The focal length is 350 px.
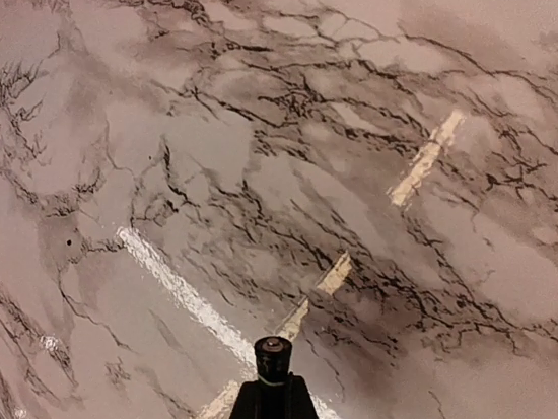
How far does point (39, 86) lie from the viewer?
0.174 metres

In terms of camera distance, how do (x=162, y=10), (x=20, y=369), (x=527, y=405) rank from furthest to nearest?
(x=20, y=369)
(x=162, y=10)
(x=527, y=405)

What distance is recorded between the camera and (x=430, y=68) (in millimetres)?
116

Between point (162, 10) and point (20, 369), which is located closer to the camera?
point (162, 10)

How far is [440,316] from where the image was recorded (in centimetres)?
11.1

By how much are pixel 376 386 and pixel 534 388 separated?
6.5 centimetres

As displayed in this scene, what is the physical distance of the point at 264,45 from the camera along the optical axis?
0.134 meters

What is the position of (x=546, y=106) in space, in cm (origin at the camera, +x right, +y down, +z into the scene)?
(10.2, -4.0, 10.3)

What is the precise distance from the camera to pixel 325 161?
0.411 ft

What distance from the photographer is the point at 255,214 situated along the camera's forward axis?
0.131 metres

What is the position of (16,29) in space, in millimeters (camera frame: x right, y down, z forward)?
(-199, -141, 191)

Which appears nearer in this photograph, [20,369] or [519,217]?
[519,217]

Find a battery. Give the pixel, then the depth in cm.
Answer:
(272,357), 8.1 cm

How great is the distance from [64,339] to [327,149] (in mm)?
167

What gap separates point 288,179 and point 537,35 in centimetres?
12.1

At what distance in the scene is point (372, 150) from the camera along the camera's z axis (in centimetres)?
12.1

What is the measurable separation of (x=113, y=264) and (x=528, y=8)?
217 mm

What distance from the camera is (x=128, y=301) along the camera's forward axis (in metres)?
0.146
